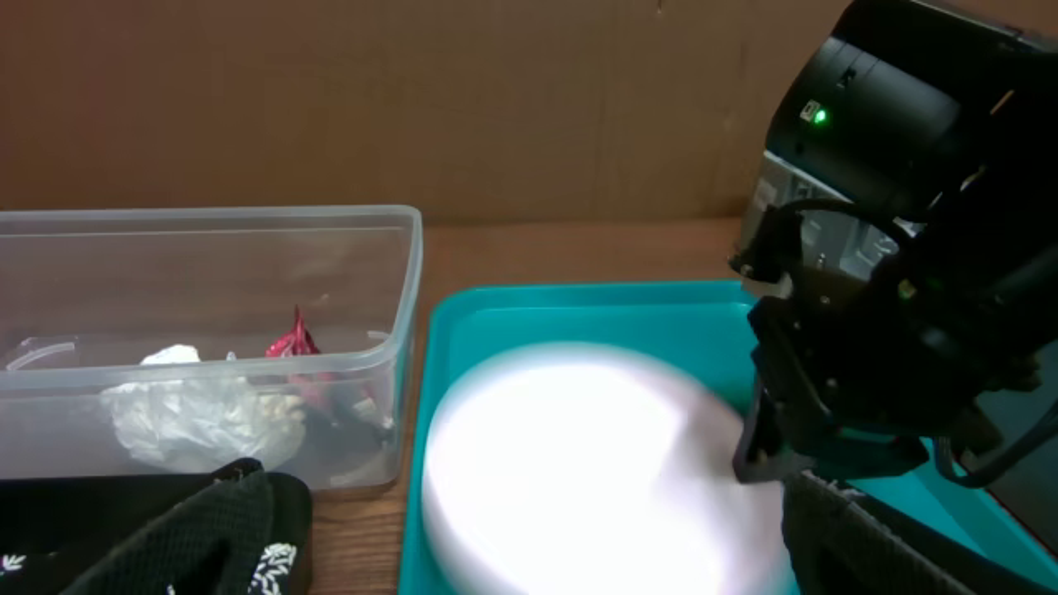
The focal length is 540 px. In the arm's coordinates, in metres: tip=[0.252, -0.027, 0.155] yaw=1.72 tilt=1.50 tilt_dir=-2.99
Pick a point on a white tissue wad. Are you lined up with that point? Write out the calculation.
White tissue wad: at (192, 423)
Going straight down, the gripper lands: below the picture
Error right in the picture: about -0.151 m
Error up in the picture: about 0.116 m
Picture right, in the arm's axes = (cos(yaw), sin(yaw)) = (cos(1.72), sin(1.72)) = (-0.149, 0.989)
Picture up, in the arm's axes = (-sin(yaw), cos(yaw)) = (-0.989, -0.149)
Move = error right * picture right + error up * picture up = -0.151 * (-0.149, 0.989) + 0.116 * (-0.989, -0.149) = (-0.092, -0.167) m
Target = tip + move = (0.252, -0.027) + (-0.092, -0.167) = (0.160, -0.194) m
Distance to move = sqrt((-0.092)^2 + (-0.167)^2) = 0.191 m
Lined up (within 0.02 m)? 0.191 >= 0.02, so no
